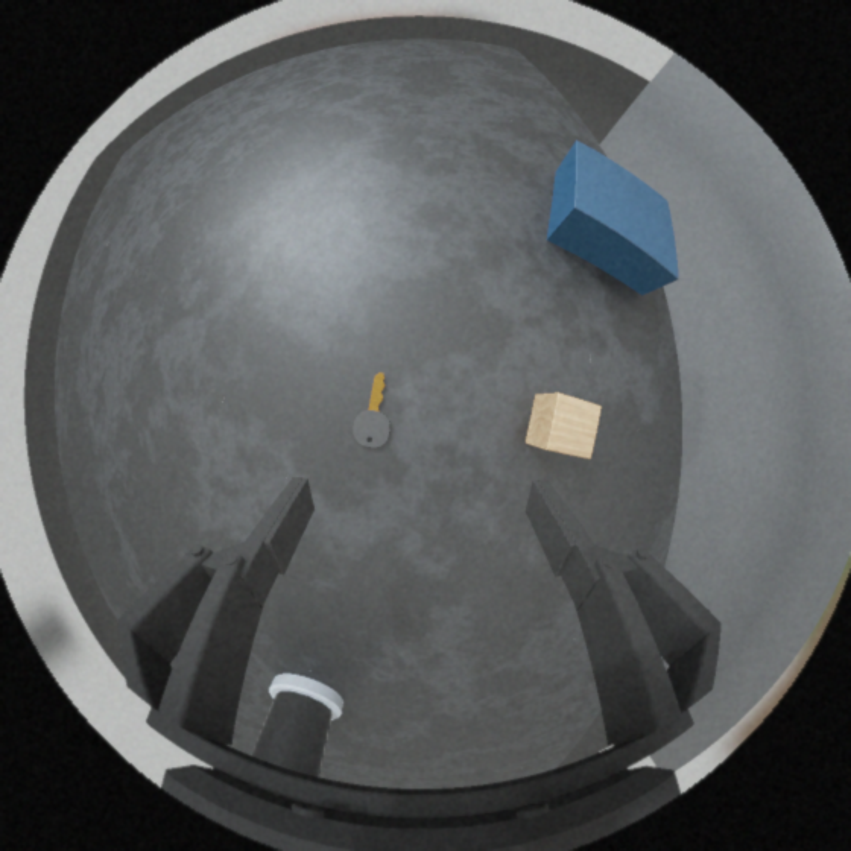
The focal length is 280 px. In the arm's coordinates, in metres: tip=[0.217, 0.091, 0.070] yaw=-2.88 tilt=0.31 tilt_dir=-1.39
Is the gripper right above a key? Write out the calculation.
Key: pixel (373, 418)
Going straight down, the gripper lands at: (417, 463)
Offset right in the image ≈ -0.030 m
Offset up in the image ≈ 0.030 m
Image right, in the arm's axes = (cos(yaw), sin(yaw)) = (cos(-2.88), sin(-2.88)) = (-0.966, -0.259)
Image up, in the arm's axes = (-sin(yaw), cos(yaw)) = (0.259, -0.966)
Move = offset right * image right + offset up * image up = -0.030 * (-0.966, -0.259) + 0.030 * (0.259, -0.966) = (0.037, -0.021) m
Target = tip + move = (0.217, 0.091) + (0.037, -0.021) = (0.254, 0.070) m
Length of the move = sqrt(0.037^2 + (-0.021)^2) = 0.043 m
Lined up (within 0.02 m)? 0.043 >= 0.02, so no
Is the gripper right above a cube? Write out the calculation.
Cube: pixel (563, 424)
Going straight down, the gripper lands at: (417, 463)
Offset right in the image ≈ 0.087 m
Offset up in the image ≈ 0.030 m
Image right, in the arm's axes = (cos(yaw), sin(yaw)) = (cos(-2.88), sin(-2.88)) = (-0.966, -0.259)
Image up, in the arm's axes = (-sin(yaw), cos(yaw)) = (0.259, -0.966)
Move = offset right * image right + offset up * image up = 0.087 * (-0.966, -0.259) + 0.030 * (0.259, -0.966) = (-0.076, -0.052) m
Target = tip + move = (0.217, 0.091) + (-0.076, -0.052) = (0.141, 0.039) m
Length of the move = sqrt((-0.076)^2 + (-0.052)^2) = 0.092 m
Lined up (within 0.02 m)? 0.092 >= 0.02, so no
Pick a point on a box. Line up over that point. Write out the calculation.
Box: pixel (613, 221)
Going straight down, the gripper lands at: (417, 463)
Offset right in the image ≈ 0.137 m
Offset up in the image ≈ 0.181 m
Image right, in the arm's axes = (cos(yaw), sin(yaw)) = (cos(-2.88), sin(-2.88)) = (-0.966, -0.259)
Image up, in the arm's axes = (-sin(yaw), cos(yaw)) = (0.259, -0.966)
Move = offset right * image right + offset up * image up = 0.137 * (-0.966, -0.259) + 0.181 * (0.259, -0.966) = (-0.085, -0.210) m
Target = tip + move = (0.217, 0.091) + (-0.085, -0.210) = (0.132, -0.119) m
Length of the move = sqrt((-0.085)^2 + (-0.210)^2) = 0.227 m
Lined up before the move (within 0.02 m)? 0.227 >= 0.02, so no
